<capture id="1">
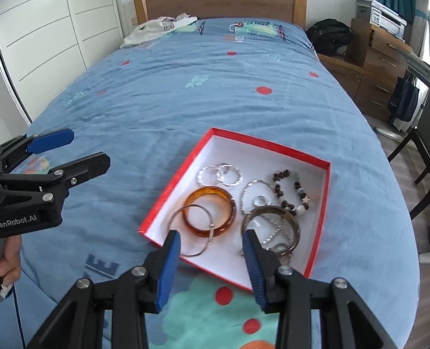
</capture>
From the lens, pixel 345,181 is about 0.27 m away.
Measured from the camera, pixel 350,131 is 0.36 m away.
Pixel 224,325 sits 0.17 m from the camera.
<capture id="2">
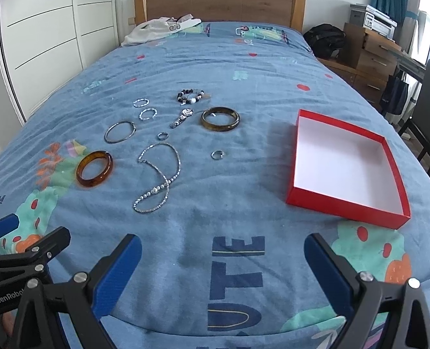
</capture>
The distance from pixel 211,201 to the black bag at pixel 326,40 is 1.74 m.
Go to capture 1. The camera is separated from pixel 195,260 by 0.22 m.
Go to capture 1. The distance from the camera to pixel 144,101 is 0.47 m.
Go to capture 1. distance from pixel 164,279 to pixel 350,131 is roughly 0.47 m
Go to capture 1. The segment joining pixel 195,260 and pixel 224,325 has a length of 0.09 m.
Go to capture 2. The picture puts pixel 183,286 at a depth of 0.19 m.
